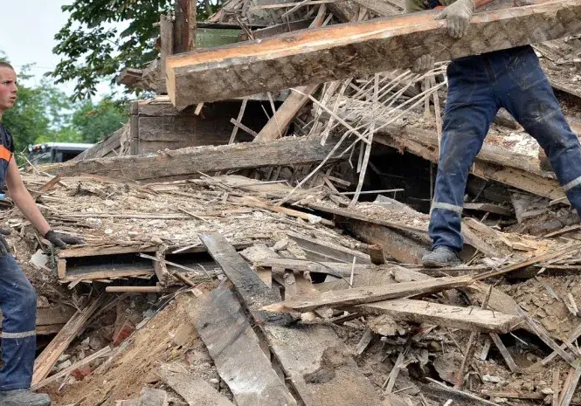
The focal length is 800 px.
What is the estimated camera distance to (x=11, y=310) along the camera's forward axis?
13.4 feet

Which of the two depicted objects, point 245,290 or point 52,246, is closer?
point 245,290

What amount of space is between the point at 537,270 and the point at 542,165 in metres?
1.47

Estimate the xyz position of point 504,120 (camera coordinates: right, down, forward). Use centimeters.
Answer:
(179, -69, 663)

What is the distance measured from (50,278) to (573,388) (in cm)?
309

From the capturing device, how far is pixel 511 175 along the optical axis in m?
5.70

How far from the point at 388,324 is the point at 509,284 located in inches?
27.5

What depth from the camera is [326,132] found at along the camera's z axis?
23.2 feet

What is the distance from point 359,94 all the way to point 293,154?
996 millimetres

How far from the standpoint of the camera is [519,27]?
155 inches

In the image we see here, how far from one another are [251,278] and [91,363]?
1.00m

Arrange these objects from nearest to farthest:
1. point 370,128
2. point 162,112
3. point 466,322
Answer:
point 466,322
point 370,128
point 162,112

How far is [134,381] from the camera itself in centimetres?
365

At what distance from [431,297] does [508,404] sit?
0.64m

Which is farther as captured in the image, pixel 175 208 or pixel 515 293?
pixel 175 208

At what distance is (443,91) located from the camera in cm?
714

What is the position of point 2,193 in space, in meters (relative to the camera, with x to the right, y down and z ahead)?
(-1.84, -0.06, 5.08)

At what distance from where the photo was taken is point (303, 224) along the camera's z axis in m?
5.50

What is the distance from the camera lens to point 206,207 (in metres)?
5.89

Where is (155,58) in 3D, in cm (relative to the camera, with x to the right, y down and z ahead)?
(-303, -325, 1772)

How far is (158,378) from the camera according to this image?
352 centimetres

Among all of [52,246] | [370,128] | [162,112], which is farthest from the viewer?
[162,112]
